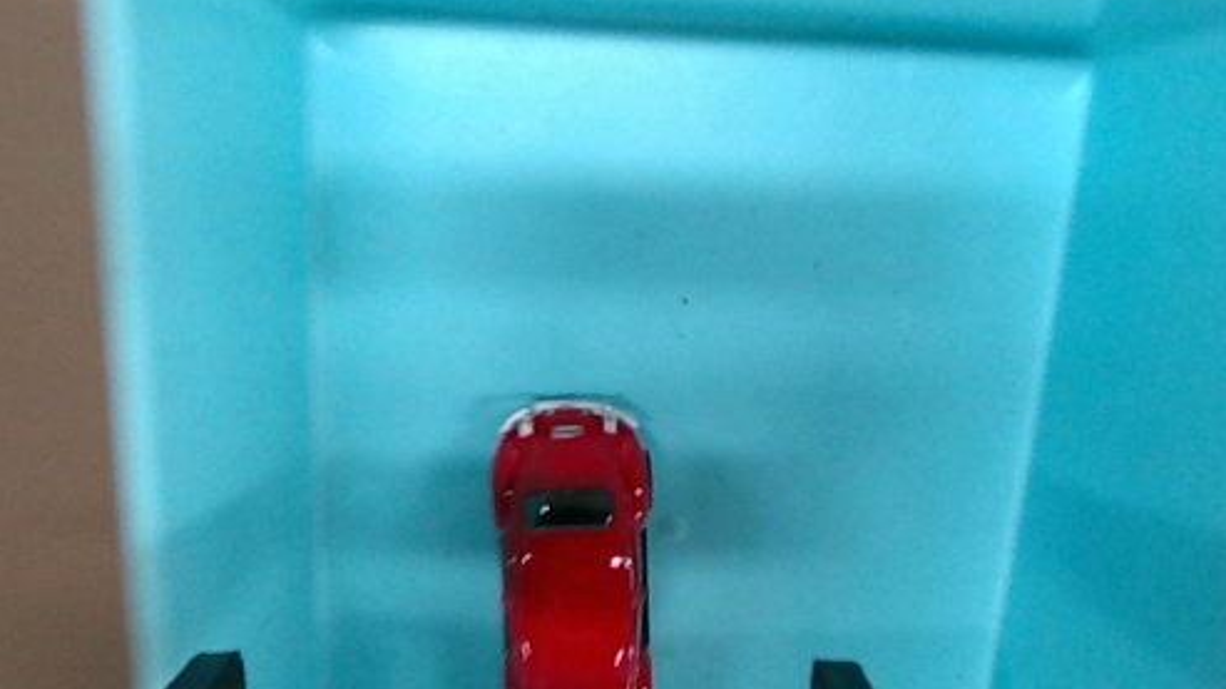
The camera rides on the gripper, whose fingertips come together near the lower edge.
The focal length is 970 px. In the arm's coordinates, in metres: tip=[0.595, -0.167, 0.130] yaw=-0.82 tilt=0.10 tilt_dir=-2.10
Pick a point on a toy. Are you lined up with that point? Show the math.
Toy: pixel (573, 578)
Spot straight below the gripper: (545, 488)
Offset right in the picture ~ 0.007 m
Offset up in the picture ~ -0.023 m
Picture right, in the arm's axes = (cos(yaw), sin(yaw)) = (cos(-0.82), sin(-0.82)) = (0.682, -0.731)
Picture up, in the arm's axes = (-sin(yaw), cos(yaw)) = (0.731, 0.682)
Move = offset right * picture right + offset up * picture up = 0.007 * (0.682, -0.731) + (-0.023) * (0.731, 0.682) = (-0.012, -0.021) m
Target = tip + move = (0.595, -0.167) + (-0.012, -0.021) = (0.583, -0.188) m
Length of the move = sqrt((-0.012)**2 + (-0.021)**2) = 0.024 m
Lined up (within 0.02 m)? 0.024 >= 0.02, so no
